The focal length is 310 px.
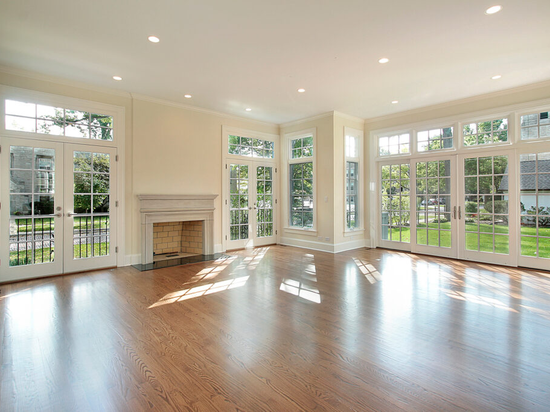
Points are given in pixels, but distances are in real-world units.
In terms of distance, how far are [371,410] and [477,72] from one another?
4.80m

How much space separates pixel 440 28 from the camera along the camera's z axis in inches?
131

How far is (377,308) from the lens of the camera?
3.26 metres

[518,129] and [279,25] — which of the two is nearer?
[279,25]

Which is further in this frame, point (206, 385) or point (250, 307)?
point (250, 307)

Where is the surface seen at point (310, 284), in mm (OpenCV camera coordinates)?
(492, 1079, 4210)

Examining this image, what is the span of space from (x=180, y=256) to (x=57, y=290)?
8.17ft

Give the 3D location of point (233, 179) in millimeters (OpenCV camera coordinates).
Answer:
(-935, -599, 6945)

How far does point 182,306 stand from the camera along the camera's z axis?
341cm

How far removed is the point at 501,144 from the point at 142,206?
642 centimetres

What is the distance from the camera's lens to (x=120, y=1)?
2.93 metres

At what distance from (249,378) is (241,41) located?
3.51 m

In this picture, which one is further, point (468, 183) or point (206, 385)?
point (468, 183)

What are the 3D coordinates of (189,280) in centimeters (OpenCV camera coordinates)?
(-123, 108, 447)

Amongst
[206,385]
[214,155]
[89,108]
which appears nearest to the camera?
[206,385]

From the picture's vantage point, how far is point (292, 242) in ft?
24.6

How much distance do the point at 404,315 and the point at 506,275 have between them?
8.93 ft

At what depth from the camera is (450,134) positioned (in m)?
5.94

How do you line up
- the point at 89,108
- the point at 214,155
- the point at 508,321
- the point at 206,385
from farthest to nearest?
the point at 214,155, the point at 89,108, the point at 508,321, the point at 206,385

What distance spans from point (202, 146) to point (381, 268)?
165 inches

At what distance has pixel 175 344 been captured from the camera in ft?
8.28

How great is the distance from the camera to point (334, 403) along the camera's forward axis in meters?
1.76

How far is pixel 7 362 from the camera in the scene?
2.27 metres
